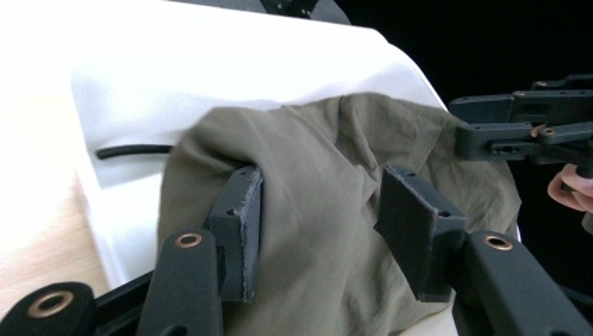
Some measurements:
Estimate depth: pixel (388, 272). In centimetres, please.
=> 18.4 centimetres
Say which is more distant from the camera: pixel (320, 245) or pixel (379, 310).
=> Pixel (379, 310)
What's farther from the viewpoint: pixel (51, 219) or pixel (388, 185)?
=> Pixel (51, 219)
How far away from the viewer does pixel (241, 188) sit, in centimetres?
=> 8.9 centimetres
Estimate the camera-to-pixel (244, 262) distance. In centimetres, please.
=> 7.7 centimetres
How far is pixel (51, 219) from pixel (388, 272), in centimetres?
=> 19.1 centimetres
